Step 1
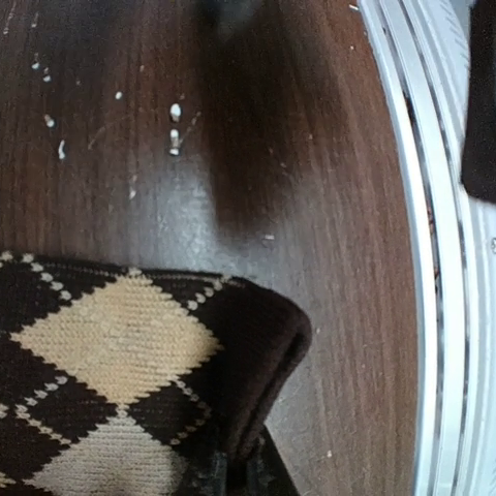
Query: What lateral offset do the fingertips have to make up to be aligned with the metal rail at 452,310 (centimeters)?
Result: 11 to the right
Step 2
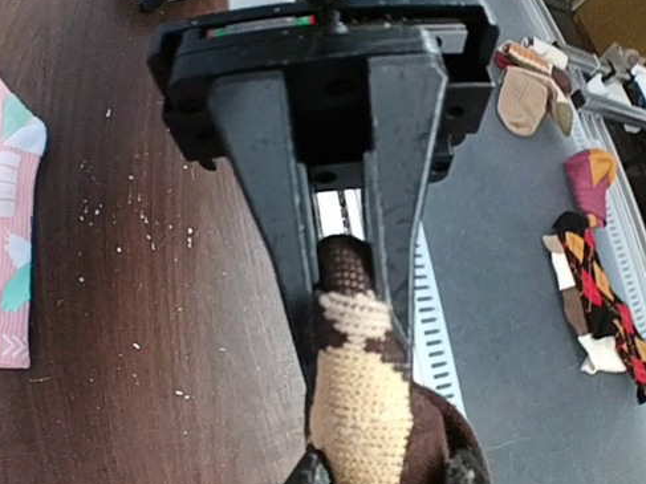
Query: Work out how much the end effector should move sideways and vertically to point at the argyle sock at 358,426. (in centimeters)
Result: 1 to the left; 2 up
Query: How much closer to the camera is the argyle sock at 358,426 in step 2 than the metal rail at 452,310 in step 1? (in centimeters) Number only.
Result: 7
